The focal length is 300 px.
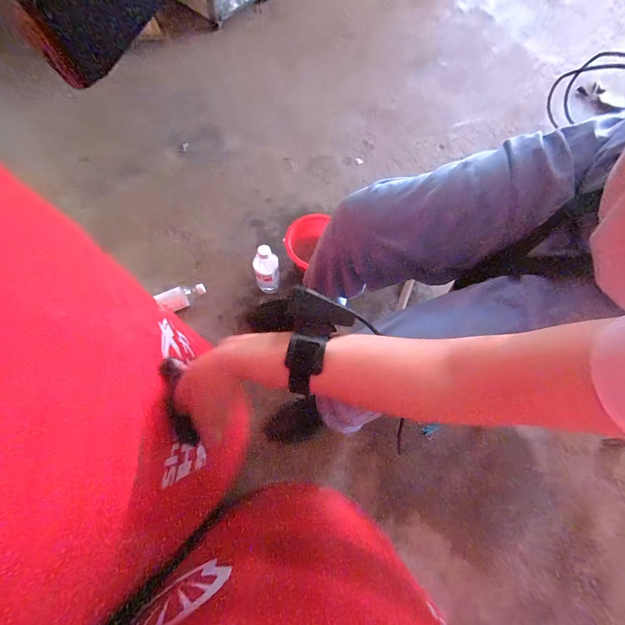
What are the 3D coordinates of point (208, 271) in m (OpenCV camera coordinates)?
(-0.370, -0.146, 1.061)

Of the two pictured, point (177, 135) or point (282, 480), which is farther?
point (177, 135)

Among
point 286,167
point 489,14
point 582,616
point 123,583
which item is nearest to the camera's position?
point 123,583

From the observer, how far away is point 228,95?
106.8 cm

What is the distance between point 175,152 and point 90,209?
348 millimetres

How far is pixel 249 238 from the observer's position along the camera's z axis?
1.127 meters

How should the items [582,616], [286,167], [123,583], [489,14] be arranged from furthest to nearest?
[489,14]
[286,167]
[582,616]
[123,583]

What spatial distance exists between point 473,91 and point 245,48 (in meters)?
1.433

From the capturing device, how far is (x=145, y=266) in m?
0.960

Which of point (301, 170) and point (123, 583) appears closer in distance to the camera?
point (123, 583)

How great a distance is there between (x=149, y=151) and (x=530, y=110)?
2.113 m

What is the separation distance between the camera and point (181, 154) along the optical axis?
1.084 meters

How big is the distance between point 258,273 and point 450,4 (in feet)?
7.059

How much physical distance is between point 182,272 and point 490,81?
6.827ft

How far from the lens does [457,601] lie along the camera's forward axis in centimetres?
75.4

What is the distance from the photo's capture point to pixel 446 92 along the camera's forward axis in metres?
1.719

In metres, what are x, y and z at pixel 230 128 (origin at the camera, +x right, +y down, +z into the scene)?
(-0.314, -0.709, 1.151)

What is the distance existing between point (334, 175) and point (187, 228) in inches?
24.94

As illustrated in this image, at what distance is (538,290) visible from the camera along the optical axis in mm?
386

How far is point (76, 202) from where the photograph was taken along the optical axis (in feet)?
2.955

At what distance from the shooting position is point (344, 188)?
128.7cm

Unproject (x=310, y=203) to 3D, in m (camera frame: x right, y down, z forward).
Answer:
(-0.008, -0.441, 1.210)

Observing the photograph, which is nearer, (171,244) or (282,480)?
(282,480)
